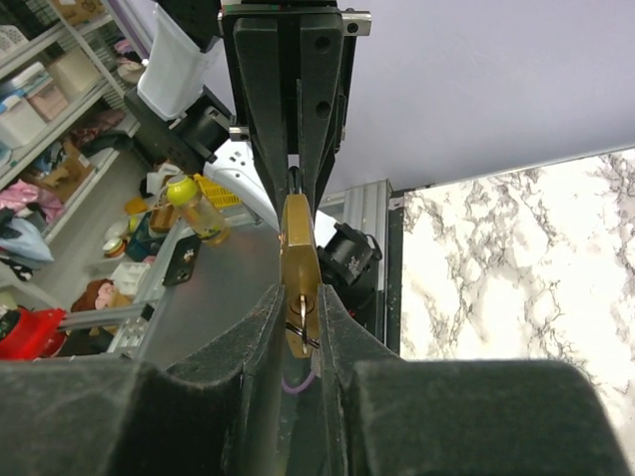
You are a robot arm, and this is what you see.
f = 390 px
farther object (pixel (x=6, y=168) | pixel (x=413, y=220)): pixel (x=6, y=168)
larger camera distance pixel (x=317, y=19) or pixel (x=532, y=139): pixel (x=532, y=139)
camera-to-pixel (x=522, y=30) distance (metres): 0.58
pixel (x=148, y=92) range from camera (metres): 0.45
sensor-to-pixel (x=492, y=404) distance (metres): 0.03
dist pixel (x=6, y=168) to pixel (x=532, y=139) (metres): 2.07
